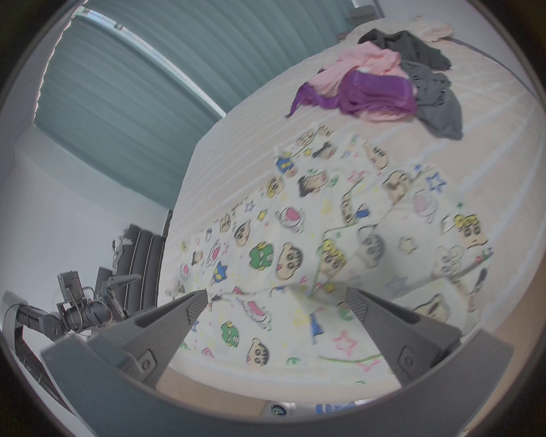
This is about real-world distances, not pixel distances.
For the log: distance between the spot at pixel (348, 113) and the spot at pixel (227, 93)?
Estimated: 1374 millimeters.
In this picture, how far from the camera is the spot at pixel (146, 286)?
Depth: 1280 millimeters.
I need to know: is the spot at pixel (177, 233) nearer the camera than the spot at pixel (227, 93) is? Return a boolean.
true
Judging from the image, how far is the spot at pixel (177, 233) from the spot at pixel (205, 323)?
Around 427 millimeters.
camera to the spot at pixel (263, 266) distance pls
Its depth is about 238 millimeters.
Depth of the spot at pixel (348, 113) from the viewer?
About 259 millimeters from the camera.
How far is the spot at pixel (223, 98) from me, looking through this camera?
The spot at pixel (223, 98) sits about 1103 millimeters away.
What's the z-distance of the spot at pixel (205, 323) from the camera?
Close to 235 millimeters.
